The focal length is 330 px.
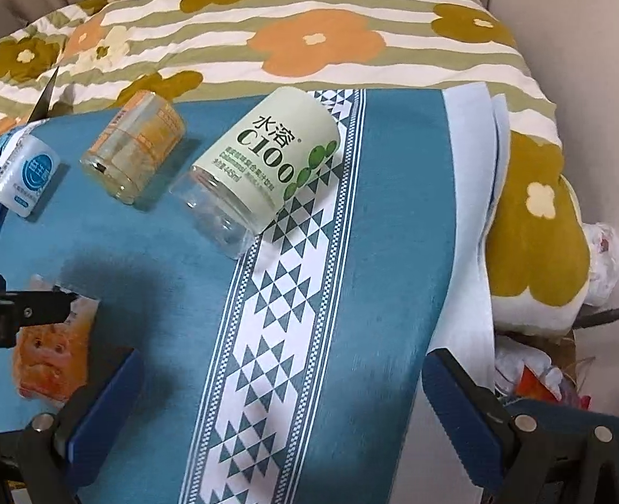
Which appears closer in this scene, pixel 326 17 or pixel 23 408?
pixel 23 408

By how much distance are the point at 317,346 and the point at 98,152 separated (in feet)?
0.68

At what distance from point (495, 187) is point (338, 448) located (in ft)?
0.57

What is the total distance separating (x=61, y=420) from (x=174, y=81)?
711mm

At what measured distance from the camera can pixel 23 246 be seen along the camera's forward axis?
9.72 inches

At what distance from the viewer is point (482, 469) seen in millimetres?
65

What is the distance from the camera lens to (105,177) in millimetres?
208

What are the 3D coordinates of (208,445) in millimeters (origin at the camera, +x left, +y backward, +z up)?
(61, -172, -120)

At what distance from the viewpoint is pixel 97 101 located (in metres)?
0.63

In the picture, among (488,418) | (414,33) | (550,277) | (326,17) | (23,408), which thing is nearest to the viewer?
(488,418)

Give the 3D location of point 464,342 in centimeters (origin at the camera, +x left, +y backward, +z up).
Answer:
(-7.0, -13.3, -4.0)

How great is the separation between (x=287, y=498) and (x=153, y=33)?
1.04 meters

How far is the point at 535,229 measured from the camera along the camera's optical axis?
0.32 metres

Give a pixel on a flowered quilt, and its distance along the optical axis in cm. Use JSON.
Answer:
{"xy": [312, 32], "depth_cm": 60.0}

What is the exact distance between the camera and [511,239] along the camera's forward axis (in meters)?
0.32

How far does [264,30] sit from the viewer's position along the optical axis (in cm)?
62.4

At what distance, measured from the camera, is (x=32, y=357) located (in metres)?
0.14

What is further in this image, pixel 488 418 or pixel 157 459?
pixel 157 459
